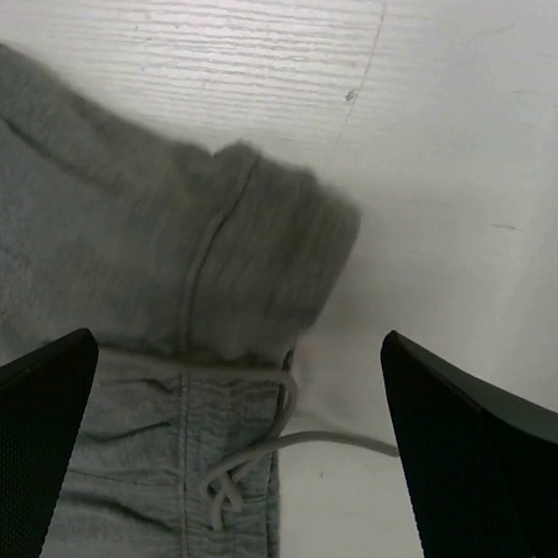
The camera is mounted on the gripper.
What distance along the pointing axis separates the jaws from the cloth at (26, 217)?
[A] 0.15 m
[B] 0.10 m
[C] 0.04 m
[D] 0.07 m
B
Align with the thin drawstring at (227, 471): left or right?
[A] left
[B] right
A
am i left of the cloth
[A] No
[B] Yes
A
